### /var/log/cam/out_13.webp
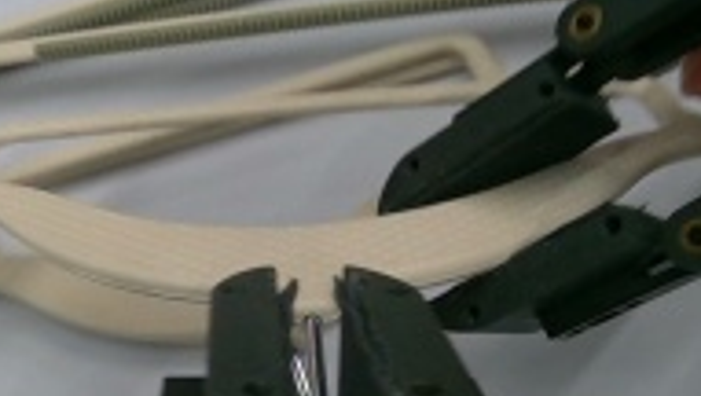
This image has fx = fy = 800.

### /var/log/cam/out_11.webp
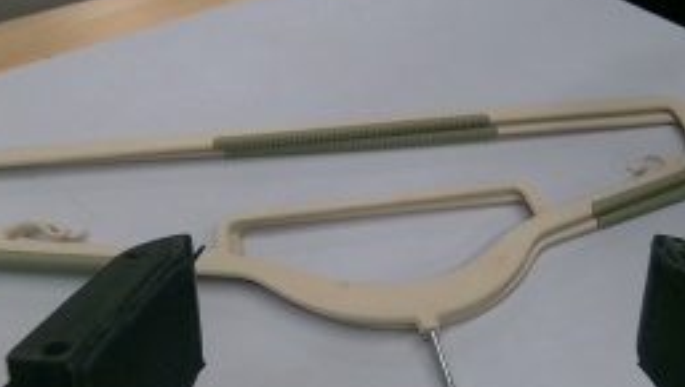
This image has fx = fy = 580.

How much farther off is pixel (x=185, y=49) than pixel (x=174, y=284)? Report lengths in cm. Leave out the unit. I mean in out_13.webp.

12.2

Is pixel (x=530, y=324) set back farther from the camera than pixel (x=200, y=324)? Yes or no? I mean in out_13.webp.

no

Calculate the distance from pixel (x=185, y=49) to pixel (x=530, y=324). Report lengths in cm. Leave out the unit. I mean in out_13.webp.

14.9

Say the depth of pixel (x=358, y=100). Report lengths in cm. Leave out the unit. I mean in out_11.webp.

34.4

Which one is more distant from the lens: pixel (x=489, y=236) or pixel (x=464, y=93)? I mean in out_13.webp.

pixel (x=464, y=93)

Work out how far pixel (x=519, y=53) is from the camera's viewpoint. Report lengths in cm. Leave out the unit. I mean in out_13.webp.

23.8

